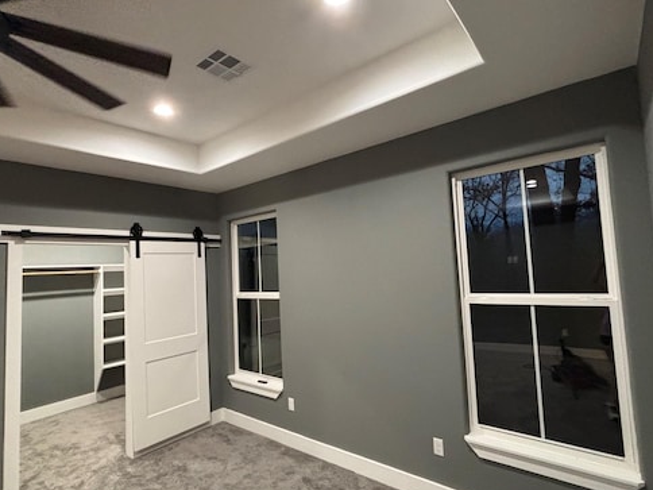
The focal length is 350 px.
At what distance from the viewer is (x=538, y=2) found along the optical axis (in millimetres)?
1365

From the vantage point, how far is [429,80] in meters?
1.90

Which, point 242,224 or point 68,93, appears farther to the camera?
point 242,224

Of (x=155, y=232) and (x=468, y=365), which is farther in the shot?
(x=155, y=232)

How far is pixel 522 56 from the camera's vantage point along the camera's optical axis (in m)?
1.70

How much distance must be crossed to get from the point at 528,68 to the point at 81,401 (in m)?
5.80

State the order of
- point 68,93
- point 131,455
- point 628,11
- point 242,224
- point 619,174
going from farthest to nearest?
point 242,224 > point 131,455 > point 68,93 > point 619,174 > point 628,11

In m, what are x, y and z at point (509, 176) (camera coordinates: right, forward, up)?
(1.18, 2.26, 0.44)

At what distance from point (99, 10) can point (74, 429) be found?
4.15 m

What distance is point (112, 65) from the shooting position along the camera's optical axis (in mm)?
1983

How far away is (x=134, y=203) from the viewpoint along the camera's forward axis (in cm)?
343

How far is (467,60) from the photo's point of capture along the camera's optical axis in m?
1.78

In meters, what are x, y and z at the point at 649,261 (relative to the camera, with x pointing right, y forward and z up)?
(1.61, 1.74, -0.08)

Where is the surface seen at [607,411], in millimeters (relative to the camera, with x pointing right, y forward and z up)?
(1539, 1910, -911)

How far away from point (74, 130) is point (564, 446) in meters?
3.88

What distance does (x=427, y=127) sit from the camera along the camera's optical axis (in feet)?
8.10

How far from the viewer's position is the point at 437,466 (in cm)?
234

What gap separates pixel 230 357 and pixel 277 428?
1016 mm

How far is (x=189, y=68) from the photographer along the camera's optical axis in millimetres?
2082

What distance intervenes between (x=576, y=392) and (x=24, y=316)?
5539 millimetres

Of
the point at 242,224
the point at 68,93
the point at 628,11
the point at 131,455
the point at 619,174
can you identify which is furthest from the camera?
the point at 242,224

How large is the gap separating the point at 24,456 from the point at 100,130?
10.1ft

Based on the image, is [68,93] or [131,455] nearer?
[68,93]
